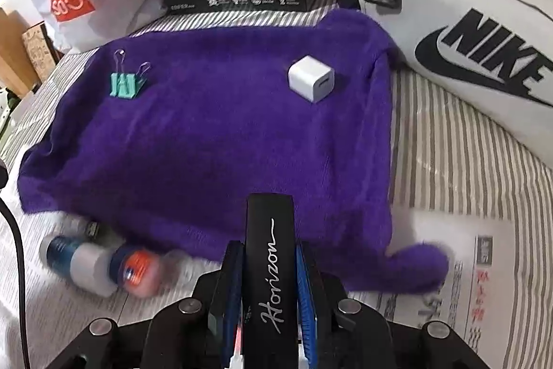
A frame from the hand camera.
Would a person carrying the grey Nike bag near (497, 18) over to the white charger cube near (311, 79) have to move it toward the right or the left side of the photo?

left

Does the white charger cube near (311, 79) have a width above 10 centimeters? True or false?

False

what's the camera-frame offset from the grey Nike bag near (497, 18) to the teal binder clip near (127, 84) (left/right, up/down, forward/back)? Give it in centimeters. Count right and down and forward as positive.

[-32.5, +1.5, +14.2]

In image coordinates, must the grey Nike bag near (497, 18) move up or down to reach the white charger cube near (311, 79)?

down

